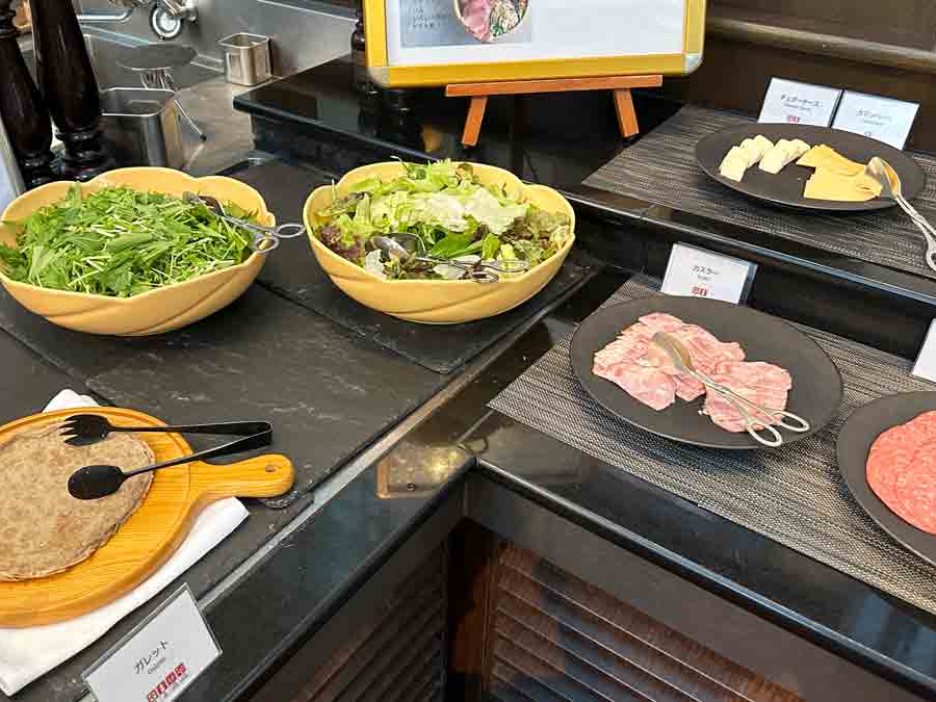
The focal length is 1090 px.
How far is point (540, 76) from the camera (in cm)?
143.1
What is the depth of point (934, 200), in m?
1.32
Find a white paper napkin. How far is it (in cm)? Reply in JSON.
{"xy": [57, 638], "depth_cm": 89.4}
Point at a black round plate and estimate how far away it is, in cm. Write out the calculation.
Position in the image: (723, 328)
Opposite edges: (569, 353), (838, 380)
Size in pixels = √((838 − 569)² + (380 − 353)²) = 270 px
Real size ≈ 28.2 cm
Depth = focal length × real size ÷ size in pixels = 1090 × 28.2 ÷ 270 = 113.8 cm
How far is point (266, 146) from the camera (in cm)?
171.2
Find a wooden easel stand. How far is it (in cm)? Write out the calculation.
Position in the image: (551, 85)
Opposite edges: (446, 95), (660, 85)
Size in pixels = √((660 − 446)² + (95 − 85)²) = 214 px
Real size ≈ 28.6 cm
Depth = focal length × real size ÷ size in pixels = 1090 × 28.6 ÷ 214 = 145.7 cm
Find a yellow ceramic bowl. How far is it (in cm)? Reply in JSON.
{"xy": [141, 305], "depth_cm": 114.8}
